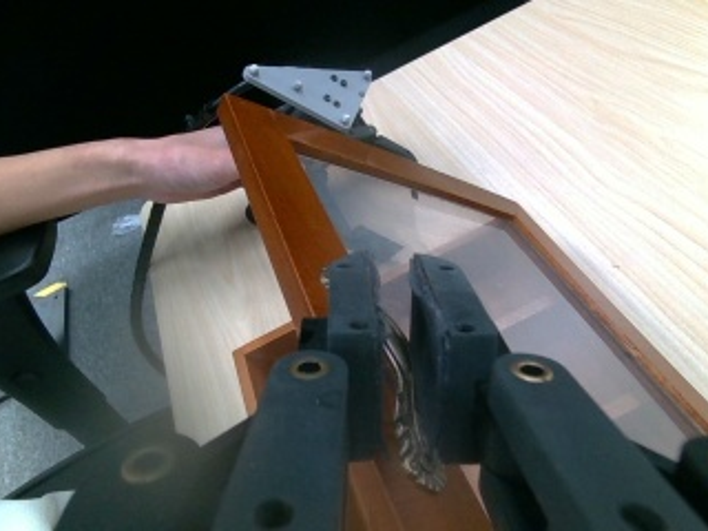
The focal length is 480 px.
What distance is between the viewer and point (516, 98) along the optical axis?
0.449 m

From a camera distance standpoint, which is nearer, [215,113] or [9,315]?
[215,113]

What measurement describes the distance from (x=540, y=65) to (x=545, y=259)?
0.848 ft

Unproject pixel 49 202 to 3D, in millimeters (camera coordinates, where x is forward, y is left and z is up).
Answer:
(357, 229, 47)

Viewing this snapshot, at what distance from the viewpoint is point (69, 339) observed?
54.51 inches

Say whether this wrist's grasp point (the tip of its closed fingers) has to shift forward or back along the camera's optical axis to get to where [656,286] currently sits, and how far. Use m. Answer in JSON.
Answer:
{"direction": "forward", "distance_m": 0.196}

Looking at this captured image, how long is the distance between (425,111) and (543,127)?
0.374 ft

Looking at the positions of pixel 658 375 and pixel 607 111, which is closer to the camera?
pixel 658 375

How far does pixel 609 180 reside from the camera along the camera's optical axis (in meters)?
0.366

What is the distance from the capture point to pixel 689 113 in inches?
14.97

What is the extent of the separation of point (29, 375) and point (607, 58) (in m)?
0.621

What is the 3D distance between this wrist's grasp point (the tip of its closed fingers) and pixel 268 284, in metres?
0.296

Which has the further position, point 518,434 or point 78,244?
point 78,244

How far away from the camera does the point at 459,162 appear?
1.395 feet

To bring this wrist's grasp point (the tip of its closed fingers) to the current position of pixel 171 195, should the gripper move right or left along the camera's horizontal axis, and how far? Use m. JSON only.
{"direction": "left", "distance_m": 0.147}

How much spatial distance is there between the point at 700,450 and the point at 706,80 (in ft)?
1.490

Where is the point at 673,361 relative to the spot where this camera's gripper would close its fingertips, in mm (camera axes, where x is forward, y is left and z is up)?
(168, -178, -50)

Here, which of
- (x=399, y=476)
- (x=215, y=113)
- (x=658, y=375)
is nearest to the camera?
(x=399, y=476)

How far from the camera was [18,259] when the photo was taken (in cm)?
35.3

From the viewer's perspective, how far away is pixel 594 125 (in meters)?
0.402

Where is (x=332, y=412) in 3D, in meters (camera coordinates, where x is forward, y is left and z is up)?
(0.062, 0.003, -0.019)

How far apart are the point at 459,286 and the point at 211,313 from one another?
1.104 ft

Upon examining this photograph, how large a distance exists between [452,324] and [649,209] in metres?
0.329

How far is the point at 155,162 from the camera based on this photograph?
0.345m

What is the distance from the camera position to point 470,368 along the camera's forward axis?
0.079 meters

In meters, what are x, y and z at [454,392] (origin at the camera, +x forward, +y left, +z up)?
(0.080, -0.017, -0.021)

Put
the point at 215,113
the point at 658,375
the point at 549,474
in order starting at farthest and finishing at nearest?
1. the point at 215,113
2. the point at 658,375
3. the point at 549,474
